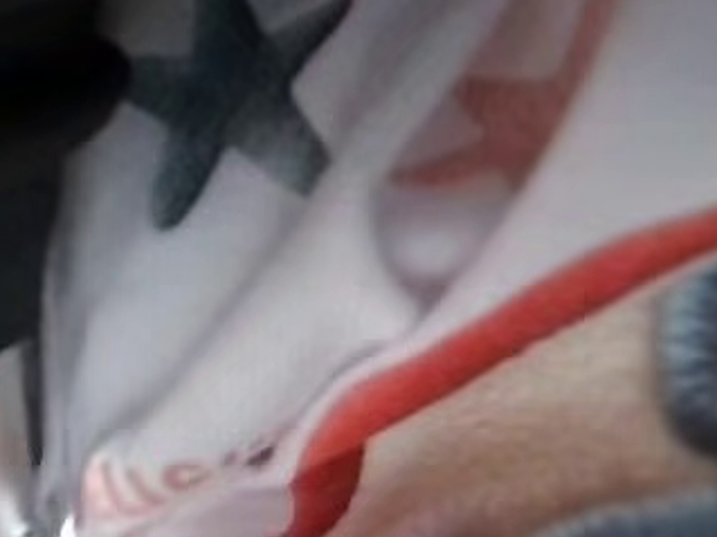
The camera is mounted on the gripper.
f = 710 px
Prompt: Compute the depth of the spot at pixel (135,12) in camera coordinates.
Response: 7.6 cm.

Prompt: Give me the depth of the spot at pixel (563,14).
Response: 8.2 cm.

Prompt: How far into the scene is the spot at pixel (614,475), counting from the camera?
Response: 8.4 cm.

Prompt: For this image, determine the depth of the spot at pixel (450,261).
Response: 8.2 cm.

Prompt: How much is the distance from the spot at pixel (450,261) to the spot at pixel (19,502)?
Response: 6.3 cm.

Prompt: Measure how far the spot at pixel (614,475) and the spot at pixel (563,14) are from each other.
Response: 5.1 cm.

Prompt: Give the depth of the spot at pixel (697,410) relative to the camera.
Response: 8.2 cm.

